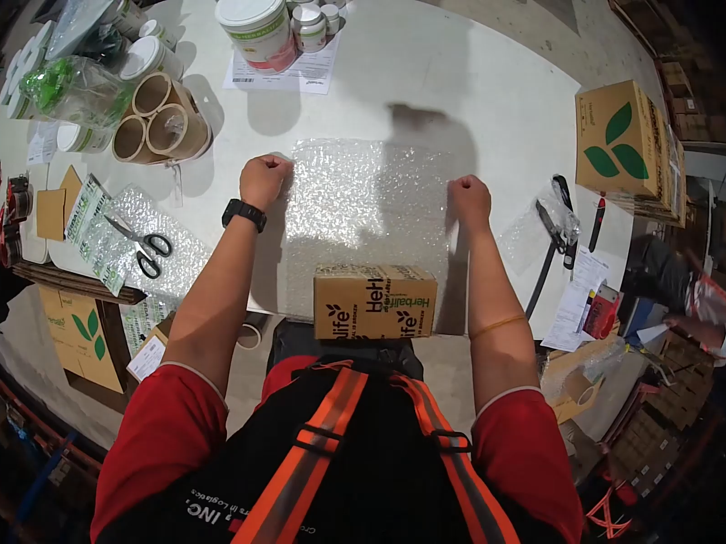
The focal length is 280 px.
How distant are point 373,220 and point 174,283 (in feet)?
1.397

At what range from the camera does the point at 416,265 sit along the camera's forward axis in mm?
532

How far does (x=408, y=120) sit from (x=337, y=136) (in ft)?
0.463

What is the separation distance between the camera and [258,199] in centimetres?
37.4

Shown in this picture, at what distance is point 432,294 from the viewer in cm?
44.1

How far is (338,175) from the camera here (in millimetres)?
473

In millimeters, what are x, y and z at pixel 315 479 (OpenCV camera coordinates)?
(-36, 171, 180)

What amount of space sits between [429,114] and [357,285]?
14.24 inches

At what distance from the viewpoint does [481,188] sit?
0.451 metres

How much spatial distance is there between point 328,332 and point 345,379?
0.335ft

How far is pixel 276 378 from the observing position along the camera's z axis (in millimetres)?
465

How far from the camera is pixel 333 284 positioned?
1.355 ft

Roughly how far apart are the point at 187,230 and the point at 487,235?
1.778 feet

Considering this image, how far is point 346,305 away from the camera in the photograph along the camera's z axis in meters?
0.422

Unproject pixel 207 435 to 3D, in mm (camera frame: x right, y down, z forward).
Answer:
(-139, 151, 193)

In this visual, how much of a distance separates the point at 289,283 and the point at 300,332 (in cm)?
12.2

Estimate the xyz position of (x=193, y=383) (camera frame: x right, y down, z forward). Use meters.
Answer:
(-0.164, 0.110, 0.219)

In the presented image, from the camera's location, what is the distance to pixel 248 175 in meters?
0.387
